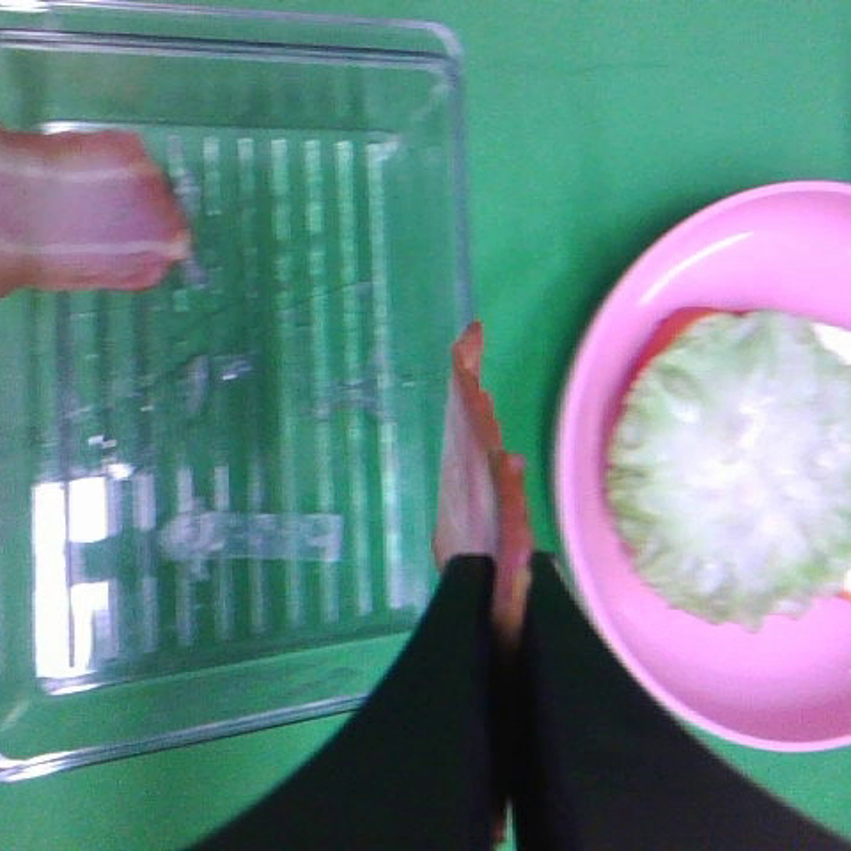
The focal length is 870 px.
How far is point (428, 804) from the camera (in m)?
0.064
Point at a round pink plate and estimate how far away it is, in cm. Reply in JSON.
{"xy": [846, 256], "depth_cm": 35.3}
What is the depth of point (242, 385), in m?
0.284
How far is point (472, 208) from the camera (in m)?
0.315
